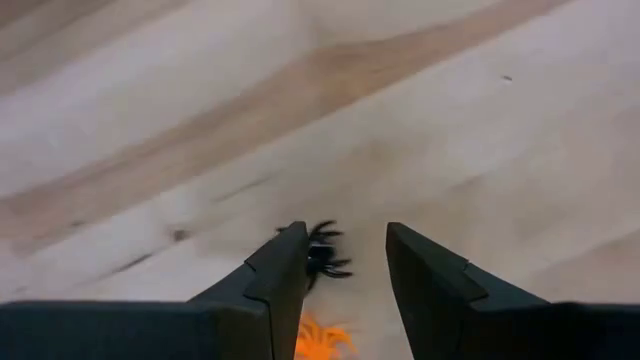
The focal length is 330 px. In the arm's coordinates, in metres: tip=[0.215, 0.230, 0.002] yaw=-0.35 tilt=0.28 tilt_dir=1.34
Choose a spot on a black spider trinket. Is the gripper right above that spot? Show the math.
Black spider trinket: pixel (318, 251)
Spot straight below the gripper: (350, 231)
Gap right in the image: about -0.012 m
Gap up in the image: about -0.008 m
Image right, in the arm's axes = (cos(yaw), sin(yaw)) = (cos(-0.35), sin(-0.35)) = (0.939, -0.343)
Image up, in the arm's axes = (-sin(yaw), cos(yaw)) = (0.343, 0.939)
Move = gap right * image right + gap up * image up = -0.012 * (0.939, -0.343) + (-0.008) * (0.343, 0.939) = (-0.014, -0.003) m
Goal = tip + move = (0.215, 0.230) + (-0.014, -0.003) = (0.201, 0.227) m
Length of the move = sqrt((-0.014)^2 + (-0.003)^2) = 0.014 m
Lined up (within 0.02 m)? 0.014 < 0.02, so yes
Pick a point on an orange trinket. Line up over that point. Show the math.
Orange trinket: pixel (320, 338)
Spot straight below the gripper: (350, 231)
Gap right in the image: about -0.011 m
Gap up in the image: about -0.042 m
Image right, in the arm's axes = (cos(yaw), sin(yaw)) = (cos(-0.35), sin(-0.35)) = (0.939, -0.343)
Image up, in the arm's axes = (-sin(yaw), cos(yaw)) = (0.343, 0.939)
Move = gap right * image right + gap up * image up = -0.011 * (0.939, -0.343) + (-0.042) * (0.343, 0.939) = (-0.025, -0.036) m
Goal = tip + move = (0.215, 0.230) + (-0.025, -0.036) = (0.190, 0.194) m
Length of the move = sqrt((-0.025)^2 + (-0.036)^2) = 0.044 m
Lined up before the move (within 0.02 m)? 0.044 >= 0.02, so no
